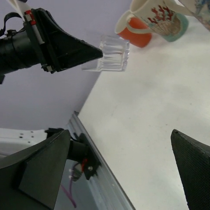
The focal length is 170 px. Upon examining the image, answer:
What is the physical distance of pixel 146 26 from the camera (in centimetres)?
50.2

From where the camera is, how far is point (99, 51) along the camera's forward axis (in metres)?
0.32

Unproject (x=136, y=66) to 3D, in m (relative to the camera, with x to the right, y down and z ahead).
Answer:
(0.105, -0.128, 0.565)

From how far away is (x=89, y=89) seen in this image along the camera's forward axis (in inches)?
33.07

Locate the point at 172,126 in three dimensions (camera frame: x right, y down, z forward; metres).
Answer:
(0.144, 0.045, 0.357)

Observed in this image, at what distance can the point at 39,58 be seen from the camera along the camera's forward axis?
0.29 meters

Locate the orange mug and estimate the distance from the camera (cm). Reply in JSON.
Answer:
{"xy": [136, 34], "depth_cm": 52.7}

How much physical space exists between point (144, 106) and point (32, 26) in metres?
0.31

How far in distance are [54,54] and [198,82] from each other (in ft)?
0.93

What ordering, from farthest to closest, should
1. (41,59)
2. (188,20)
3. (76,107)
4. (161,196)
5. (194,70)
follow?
(76,107), (188,20), (194,70), (161,196), (41,59)

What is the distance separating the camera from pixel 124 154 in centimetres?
44.8

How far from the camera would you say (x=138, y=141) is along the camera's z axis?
424 millimetres

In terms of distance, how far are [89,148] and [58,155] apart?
0.48 metres

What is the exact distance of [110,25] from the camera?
0.78 m

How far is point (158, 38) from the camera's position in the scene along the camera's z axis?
1.706 feet

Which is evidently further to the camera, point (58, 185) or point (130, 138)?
point (130, 138)

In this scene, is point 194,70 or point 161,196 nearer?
point 161,196

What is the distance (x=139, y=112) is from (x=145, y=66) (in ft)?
0.51
